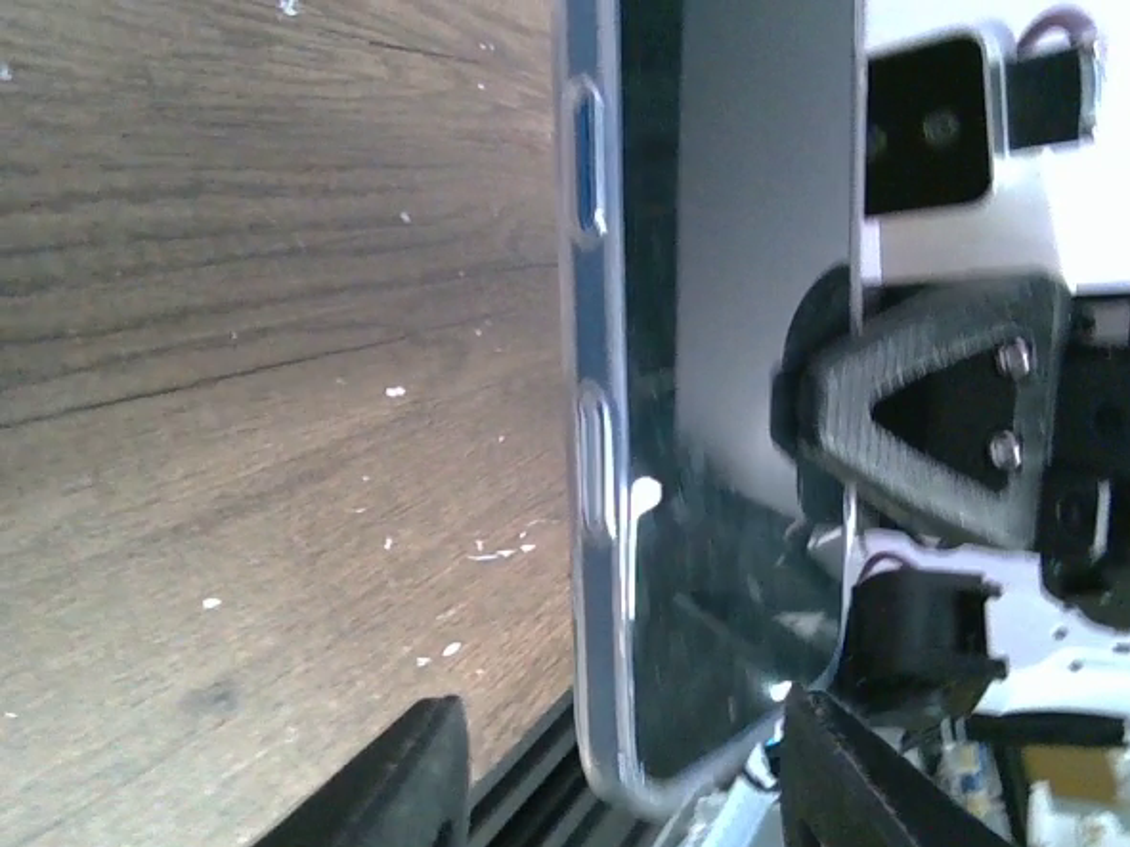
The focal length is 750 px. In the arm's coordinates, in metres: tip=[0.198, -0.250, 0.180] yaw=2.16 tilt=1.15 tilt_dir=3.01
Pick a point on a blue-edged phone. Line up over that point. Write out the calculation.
Blue-edged phone: at (712, 132)
Where the gripper would land: (59, 727)
Error right in the picture ≈ -0.004 m
Error up in the picture ≈ 0.083 m
Picture right, in the arm's axes = (cos(yaw), sin(yaw)) = (cos(2.16), sin(2.16)) = (-0.556, 0.831)
Picture up, in the arm's axes = (-sin(yaw), cos(yaw)) = (-0.831, -0.556)
Move = error right × picture right + error up × picture up = -0.004 × (-0.556, 0.831) + 0.083 × (-0.831, -0.556) = (-0.067, -0.049) m
Goal = tip + move = (0.198, -0.250) + (-0.067, -0.049) = (0.131, -0.299) m
Length of the move = √((-0.067)² + (-0.049)²) = 0.083 m
Lined up before the move (within 0.02 m)? 0.083 ≥ 0.02, so no
